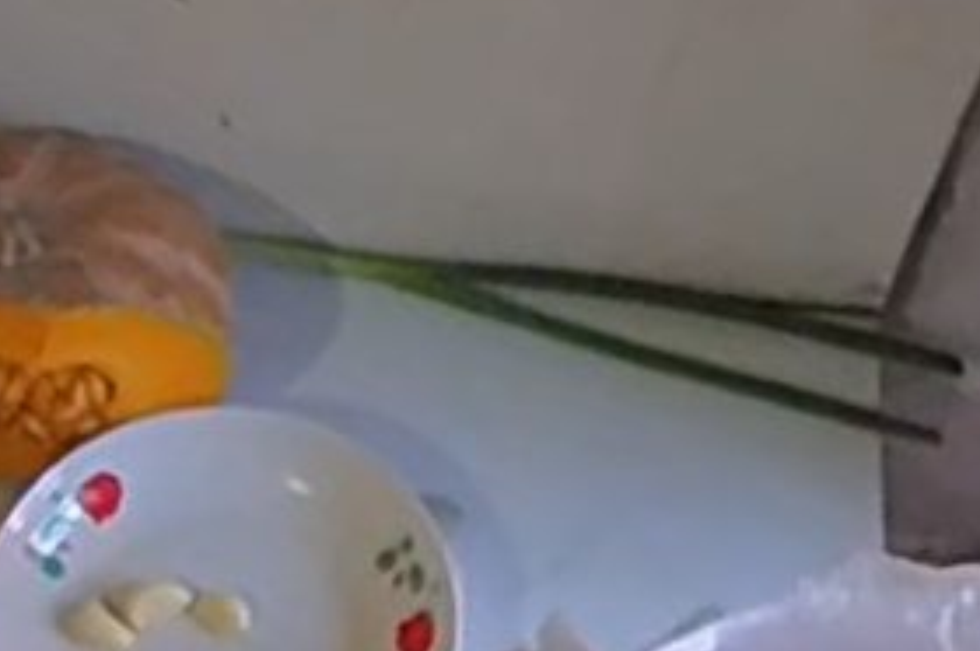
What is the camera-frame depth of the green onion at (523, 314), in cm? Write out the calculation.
Edges: (226, 229), (939, 432)
Physical size across the view ≈ 33.7 cm
Size in pixels = √((939 - 226)² + (432 - 229)²) = 741 px
Focal length ≈ 1990 px
Distance from the camera = focal length × physical size / size in pixels = 1990 × 33.7 / 741 = 90.5 cm
